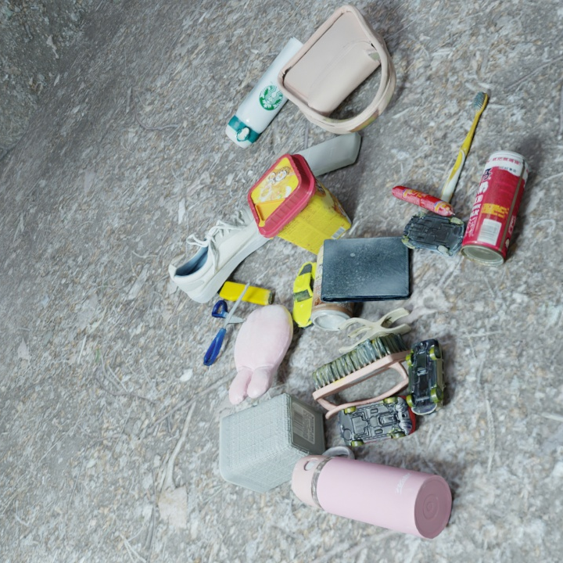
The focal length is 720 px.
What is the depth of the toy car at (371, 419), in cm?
86.1
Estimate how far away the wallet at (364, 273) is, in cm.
96.6
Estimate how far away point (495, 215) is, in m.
0.840
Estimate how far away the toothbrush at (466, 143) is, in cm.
97.8
